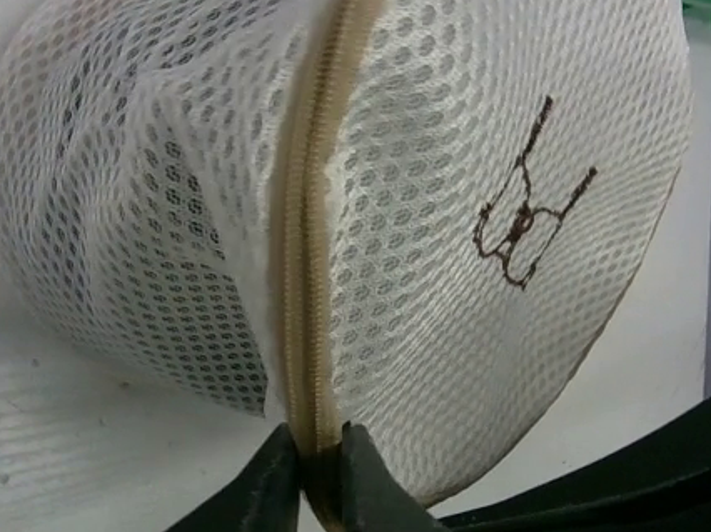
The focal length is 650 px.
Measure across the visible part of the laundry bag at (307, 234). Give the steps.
True span ≈ 20.6 cm
Edge pixels: (12, 280), (675, 177)
Apparent span = √((675 - 12)² + (280 - 177)²) = 671 px
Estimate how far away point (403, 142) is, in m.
0.123
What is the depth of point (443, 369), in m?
0.161
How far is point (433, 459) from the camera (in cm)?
17.2
